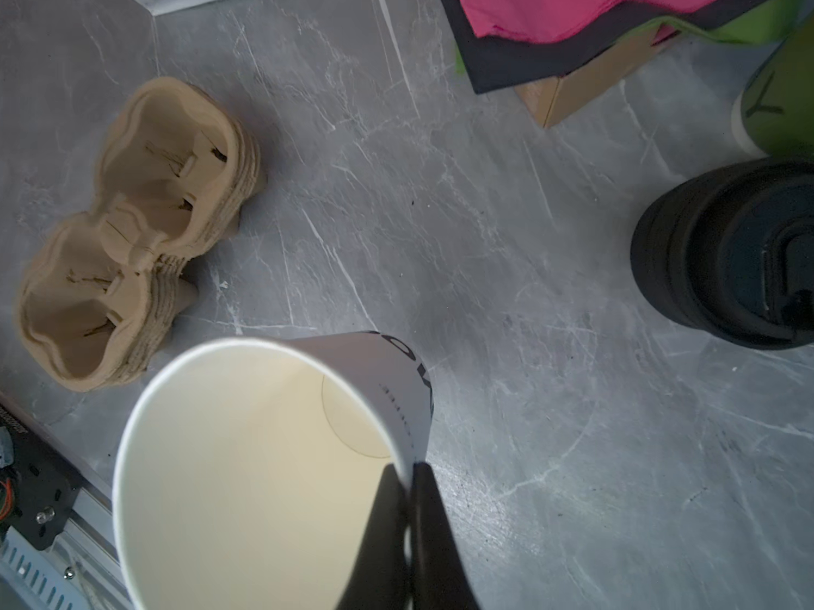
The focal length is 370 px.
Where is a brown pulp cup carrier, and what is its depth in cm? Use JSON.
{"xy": [137, 233], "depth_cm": 25.3}
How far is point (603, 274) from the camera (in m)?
0.25
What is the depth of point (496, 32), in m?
0.19
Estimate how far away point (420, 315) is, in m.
0.27
